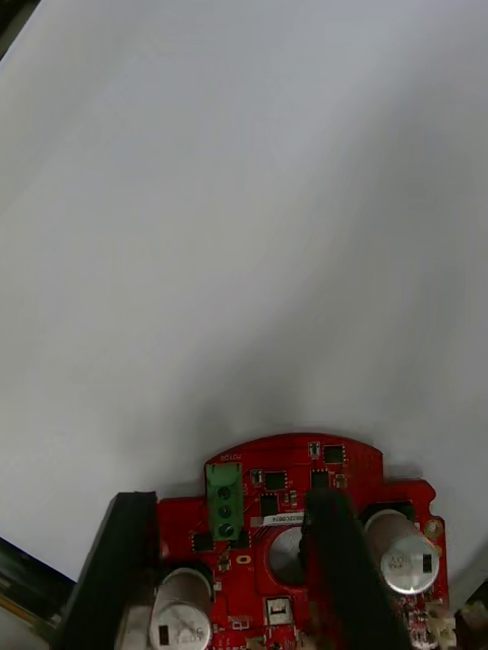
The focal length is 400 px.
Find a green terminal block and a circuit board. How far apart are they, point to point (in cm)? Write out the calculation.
Green terminal block: pixel (224, 489), depth ≈ 11.5 cm
Circuit board: pixel (268, 489), depth ≈ 11.8 cm
Offset in the image plane ≈ 1.3 cm
Depth offset = 11.8 - 11.5 = 0.3 cm
Total distance = √(offset in the image plane² + depth offset²) = √(1.3² + 0.3²) = 1.3 cm
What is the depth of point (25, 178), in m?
0.108
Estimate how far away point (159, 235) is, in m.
0.111
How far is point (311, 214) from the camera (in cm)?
11.3
